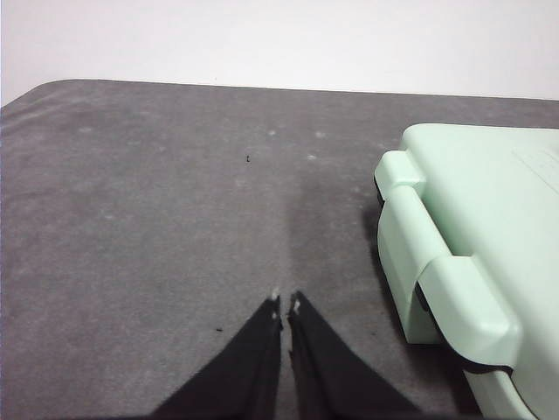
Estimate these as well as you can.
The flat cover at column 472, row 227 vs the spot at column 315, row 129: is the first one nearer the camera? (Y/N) Y
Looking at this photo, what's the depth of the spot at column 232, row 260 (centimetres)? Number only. 31.2
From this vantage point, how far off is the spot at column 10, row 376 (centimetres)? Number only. 22.3
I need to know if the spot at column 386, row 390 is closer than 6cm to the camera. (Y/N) N
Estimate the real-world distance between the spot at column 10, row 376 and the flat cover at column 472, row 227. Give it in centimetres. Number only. 26.9
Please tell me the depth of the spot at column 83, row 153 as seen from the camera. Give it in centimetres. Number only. 44.8
